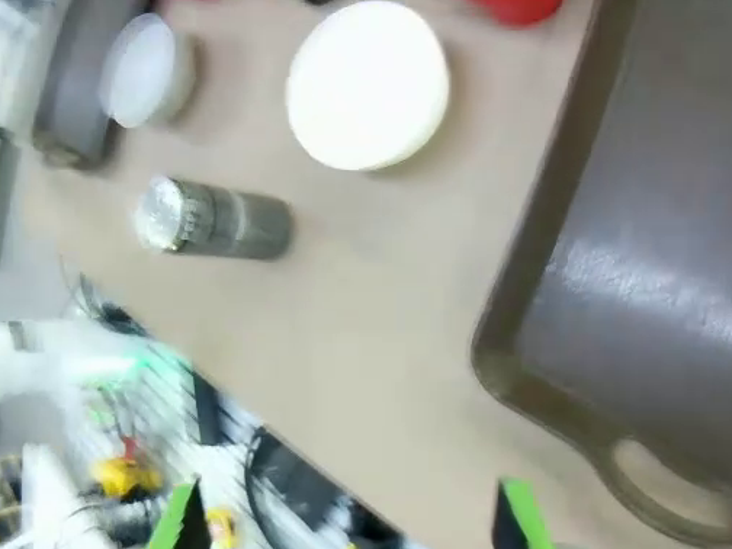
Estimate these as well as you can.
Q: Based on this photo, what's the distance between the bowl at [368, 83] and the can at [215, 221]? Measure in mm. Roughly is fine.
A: That's roughly 138 mm.
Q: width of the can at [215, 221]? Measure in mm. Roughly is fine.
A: I'd estimate 49 mm.
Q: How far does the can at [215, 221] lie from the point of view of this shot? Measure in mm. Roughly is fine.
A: The can at [215, 221] sits about 343 mm away.
